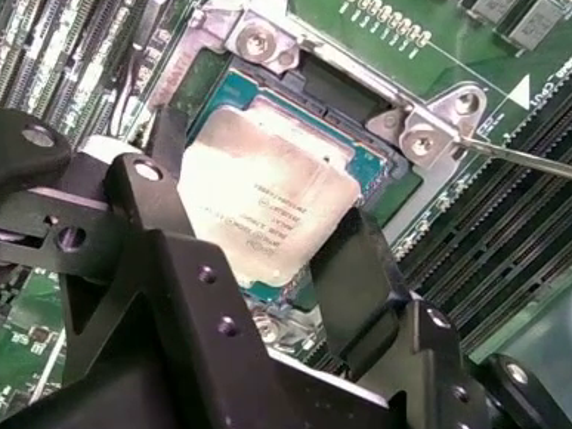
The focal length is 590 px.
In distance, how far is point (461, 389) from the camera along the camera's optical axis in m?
0.101

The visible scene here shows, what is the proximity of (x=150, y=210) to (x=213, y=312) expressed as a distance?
2.7 cm

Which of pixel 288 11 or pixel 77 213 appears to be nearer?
pixel 77 213

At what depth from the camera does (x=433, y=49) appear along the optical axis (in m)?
0.141

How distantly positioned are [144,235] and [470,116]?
9.2 cm

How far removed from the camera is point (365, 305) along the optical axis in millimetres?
134

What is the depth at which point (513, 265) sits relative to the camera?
17.2cm

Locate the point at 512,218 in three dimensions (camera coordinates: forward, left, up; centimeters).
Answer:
(16.3, -6.0, -0.1)

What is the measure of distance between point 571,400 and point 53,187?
0.469 ft

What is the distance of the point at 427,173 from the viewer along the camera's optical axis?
0.511ft

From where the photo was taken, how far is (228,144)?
0.458 feet

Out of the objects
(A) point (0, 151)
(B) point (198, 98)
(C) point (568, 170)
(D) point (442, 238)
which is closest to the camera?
(A) point (0, 151)

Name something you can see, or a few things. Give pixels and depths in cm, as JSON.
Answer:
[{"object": "cpu", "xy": [268, 204], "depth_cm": 15.3}, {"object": "open socket", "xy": [339, 119], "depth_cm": 14.5}]

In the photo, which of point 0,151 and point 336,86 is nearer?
point 0,151

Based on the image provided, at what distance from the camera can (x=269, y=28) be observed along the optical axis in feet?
0.427

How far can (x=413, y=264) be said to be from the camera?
17.0cm

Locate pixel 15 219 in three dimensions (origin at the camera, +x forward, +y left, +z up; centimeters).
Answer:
(9.6, 4.7, -0.1)
